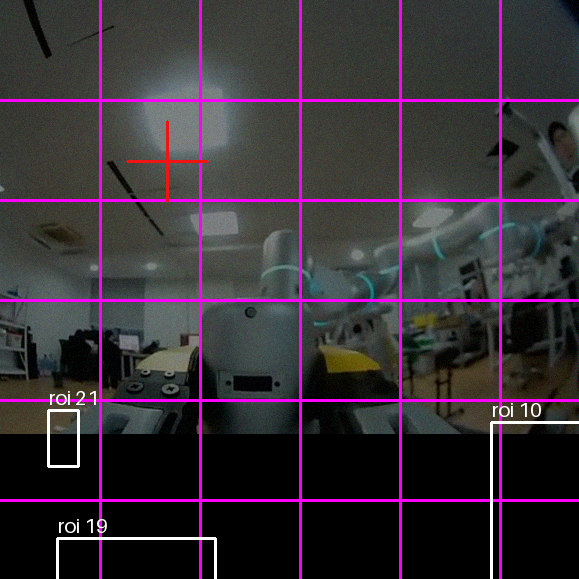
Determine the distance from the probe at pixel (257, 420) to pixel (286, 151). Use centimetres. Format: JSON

{"answer_cm": 233}

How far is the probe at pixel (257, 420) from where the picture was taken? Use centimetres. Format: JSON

{"answer_cm": 6}

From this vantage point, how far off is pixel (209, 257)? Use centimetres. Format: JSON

{"answer_cm": 413}

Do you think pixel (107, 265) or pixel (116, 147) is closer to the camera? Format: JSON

{"answer": "pixel (116, 147)"}

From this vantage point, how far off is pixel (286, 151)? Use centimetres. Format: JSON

{"answer_cm": 228}

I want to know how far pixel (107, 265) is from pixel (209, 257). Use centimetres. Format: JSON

{"answer_cm": 217}

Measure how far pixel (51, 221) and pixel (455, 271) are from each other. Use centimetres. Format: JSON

{"answer_cm": 748}

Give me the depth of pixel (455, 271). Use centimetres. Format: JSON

{"answer_cm": 444}

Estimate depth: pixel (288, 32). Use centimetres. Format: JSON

{"answer_cm": 125}

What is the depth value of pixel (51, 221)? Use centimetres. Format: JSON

{"answer_cm": 235}

